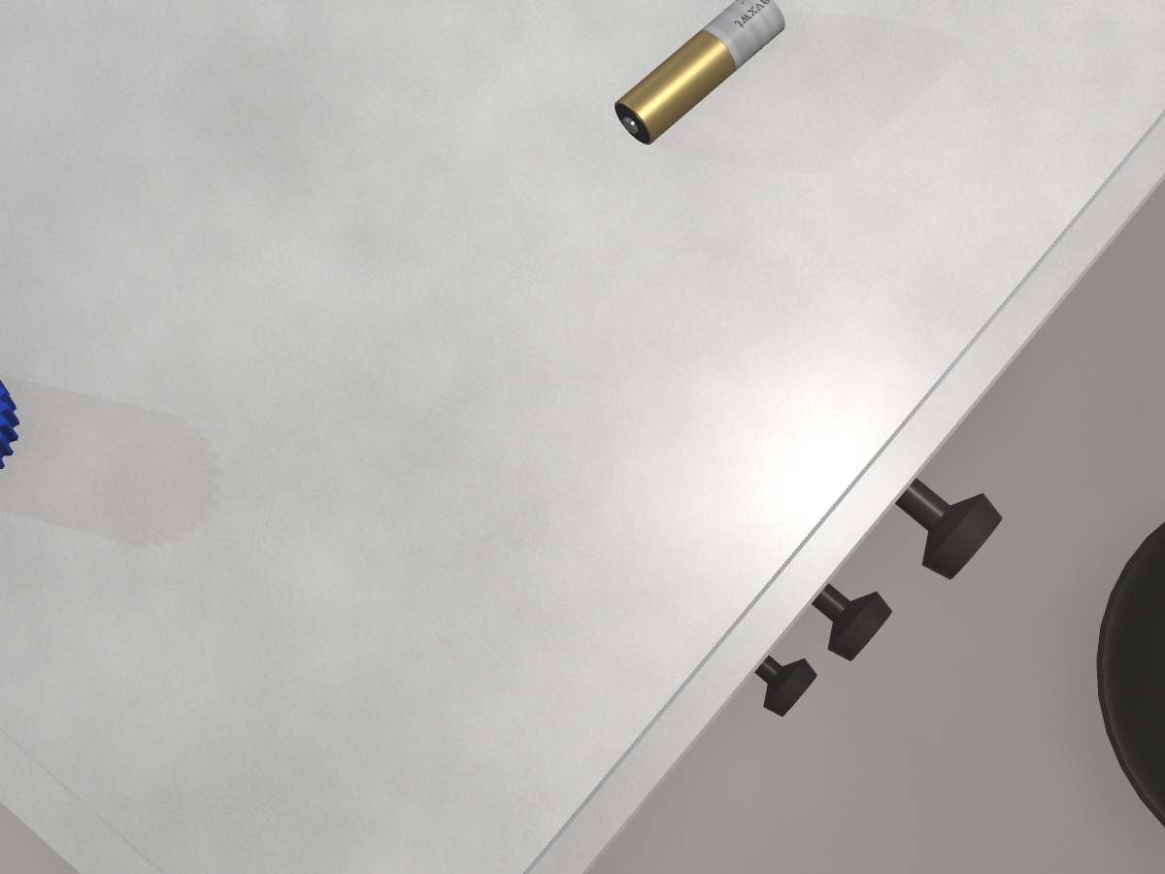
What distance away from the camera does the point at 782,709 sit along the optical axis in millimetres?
926

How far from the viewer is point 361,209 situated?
561mm

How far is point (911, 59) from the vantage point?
0.58m

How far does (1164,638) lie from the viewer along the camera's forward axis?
1.03m

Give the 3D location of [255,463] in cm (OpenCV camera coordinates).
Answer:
(-8.2, 0.7, 54.2)

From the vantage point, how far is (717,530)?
1.792 feet

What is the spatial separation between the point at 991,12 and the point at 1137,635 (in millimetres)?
502

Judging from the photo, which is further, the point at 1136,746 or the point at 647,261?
the point at 1136,746

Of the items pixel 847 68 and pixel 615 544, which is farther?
pixel 847 68

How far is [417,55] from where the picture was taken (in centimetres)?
57.4

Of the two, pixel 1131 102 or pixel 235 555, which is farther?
pixel 1131 102

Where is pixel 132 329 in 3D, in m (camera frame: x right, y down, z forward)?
(-0.114, -0.027, 0.549)

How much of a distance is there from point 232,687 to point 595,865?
492mm

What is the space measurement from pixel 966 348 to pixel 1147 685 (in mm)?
493

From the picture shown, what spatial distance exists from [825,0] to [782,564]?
0.511 feet

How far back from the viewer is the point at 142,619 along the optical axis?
530 millimetres

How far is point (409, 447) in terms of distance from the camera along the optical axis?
0.55 meters
